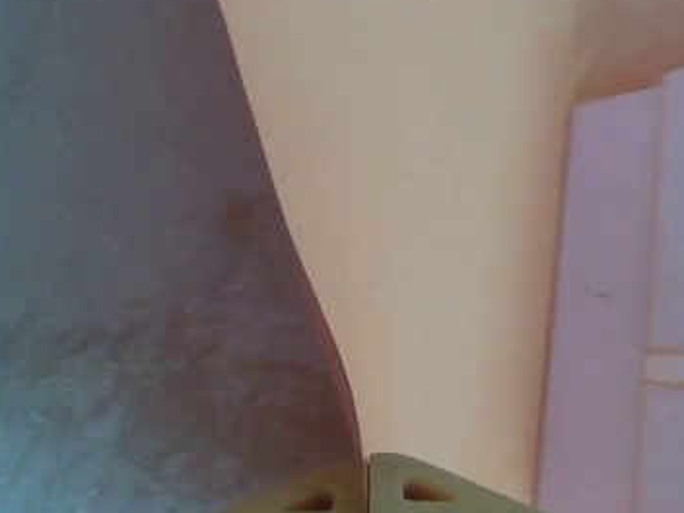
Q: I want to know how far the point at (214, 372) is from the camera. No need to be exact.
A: Approx. 19 cm.
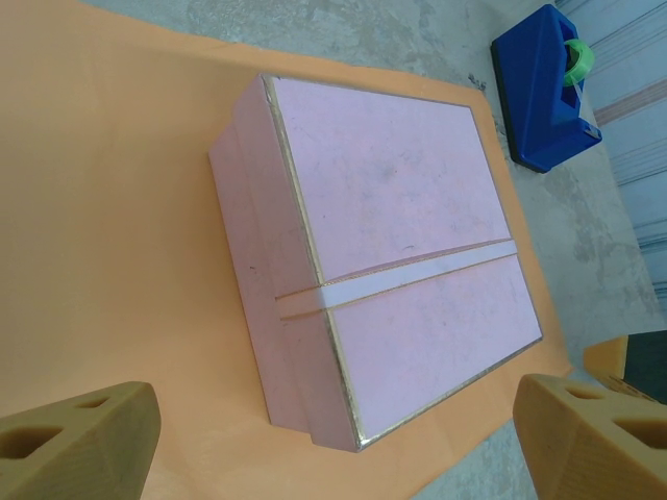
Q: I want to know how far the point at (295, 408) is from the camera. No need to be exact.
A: Approx. 18 cm.
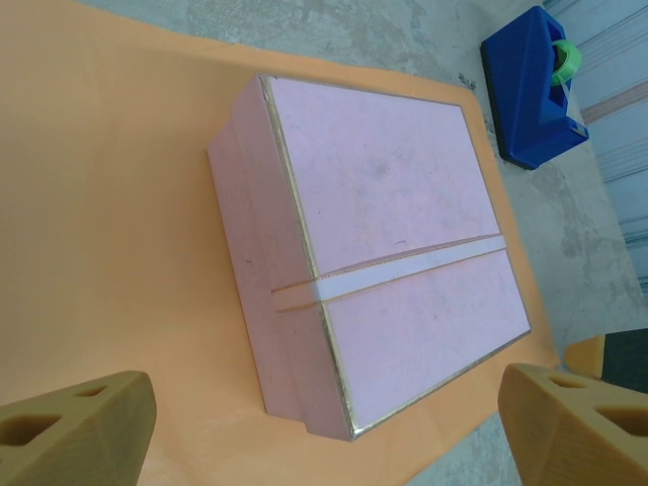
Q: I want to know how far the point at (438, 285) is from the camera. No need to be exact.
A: Approx. 19 cm.
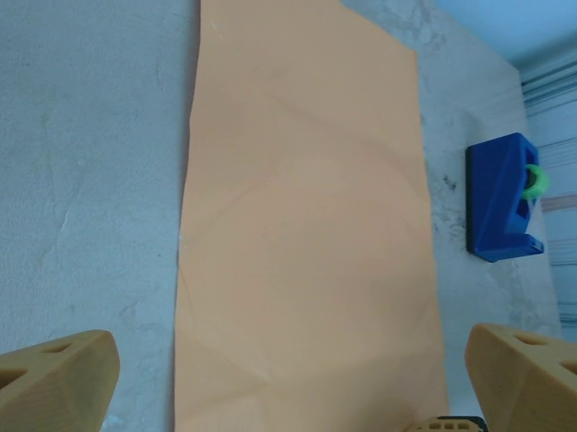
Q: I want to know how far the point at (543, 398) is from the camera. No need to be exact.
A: Approx. 7 cm.
